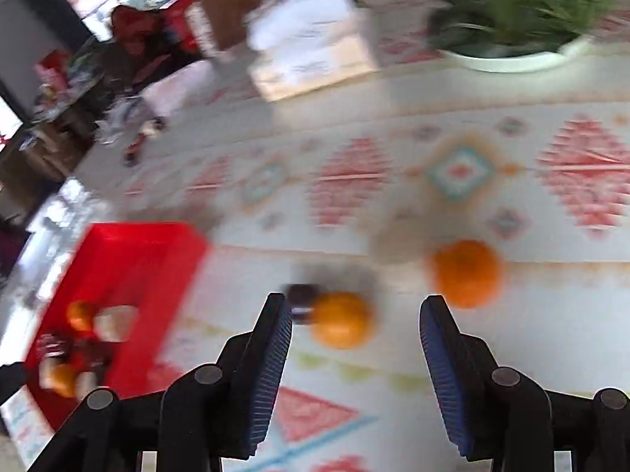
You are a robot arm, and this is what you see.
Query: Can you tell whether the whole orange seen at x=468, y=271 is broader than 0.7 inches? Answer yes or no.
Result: yes
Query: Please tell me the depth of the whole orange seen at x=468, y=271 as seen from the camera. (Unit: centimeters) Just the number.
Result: 17.5
